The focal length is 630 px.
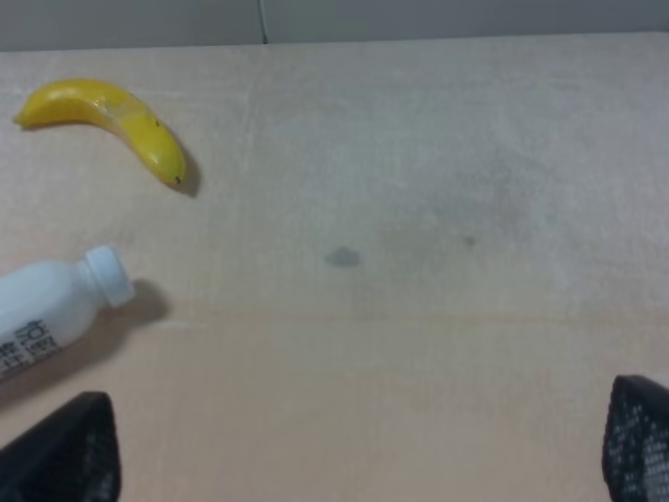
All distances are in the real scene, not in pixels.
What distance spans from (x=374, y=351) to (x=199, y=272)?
13.0 cm

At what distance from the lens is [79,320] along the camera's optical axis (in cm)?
37.2

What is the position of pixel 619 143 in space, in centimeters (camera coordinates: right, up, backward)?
(21.9, 8.5, -48.6)

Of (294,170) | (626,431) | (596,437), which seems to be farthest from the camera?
(294,170)

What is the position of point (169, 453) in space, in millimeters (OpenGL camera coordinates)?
(-88, -108, -345)

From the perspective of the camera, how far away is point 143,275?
41.9 cm

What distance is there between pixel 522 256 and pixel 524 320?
50mm

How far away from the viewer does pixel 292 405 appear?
1.179 ft

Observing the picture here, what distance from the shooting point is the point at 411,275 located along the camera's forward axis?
0.412 m

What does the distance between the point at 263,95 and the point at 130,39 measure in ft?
0.457

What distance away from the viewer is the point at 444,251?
0.424 meters

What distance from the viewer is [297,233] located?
1.430ft

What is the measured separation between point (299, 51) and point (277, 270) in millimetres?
238

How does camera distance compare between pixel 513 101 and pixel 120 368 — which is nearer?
pixel 120 368

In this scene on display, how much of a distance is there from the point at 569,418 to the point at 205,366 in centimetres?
20.9

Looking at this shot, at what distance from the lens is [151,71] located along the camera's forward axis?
55.2cm

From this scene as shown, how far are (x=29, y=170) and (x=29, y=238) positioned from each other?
70 millimetres

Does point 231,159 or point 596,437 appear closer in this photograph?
point 596,437

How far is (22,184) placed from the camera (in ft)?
1.553

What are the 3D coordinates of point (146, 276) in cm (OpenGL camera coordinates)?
(-12.3, -1.4, -41.8)

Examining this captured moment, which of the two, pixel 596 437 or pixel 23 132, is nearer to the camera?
pixel 596 437

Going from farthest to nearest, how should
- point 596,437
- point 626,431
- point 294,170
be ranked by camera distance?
point 294,170
point 596,437
point 626,431

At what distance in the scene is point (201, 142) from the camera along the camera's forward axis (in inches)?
19.46
